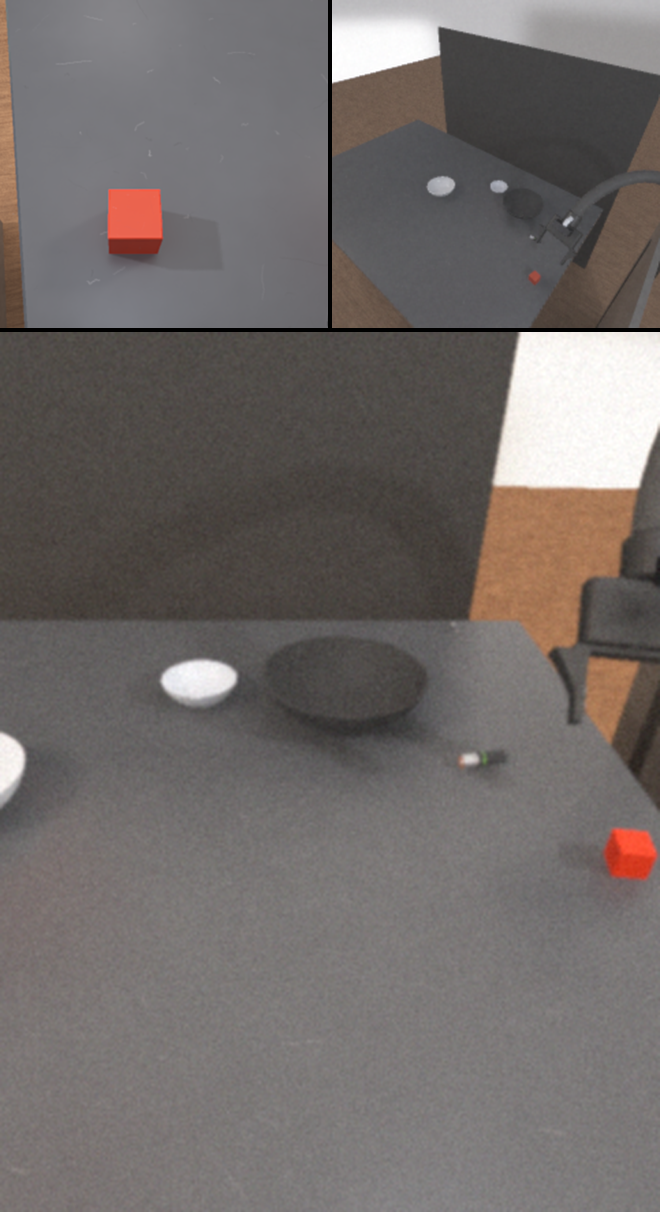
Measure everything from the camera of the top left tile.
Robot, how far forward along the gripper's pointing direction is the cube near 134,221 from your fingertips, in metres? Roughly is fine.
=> 0.09 m.
